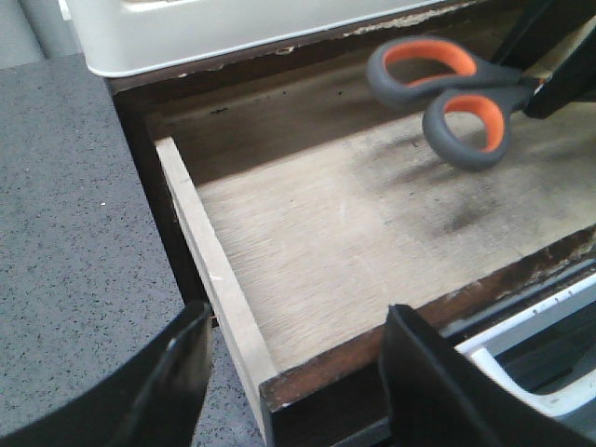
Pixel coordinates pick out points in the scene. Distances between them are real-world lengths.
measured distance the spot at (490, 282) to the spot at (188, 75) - 15.3 cm.
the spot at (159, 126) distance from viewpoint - 22.3 cm.
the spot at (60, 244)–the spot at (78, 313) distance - 7.9 cm.
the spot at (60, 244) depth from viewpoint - 41.1 cm.
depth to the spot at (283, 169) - 29.1 cm.
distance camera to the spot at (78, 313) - 36.3 cm.
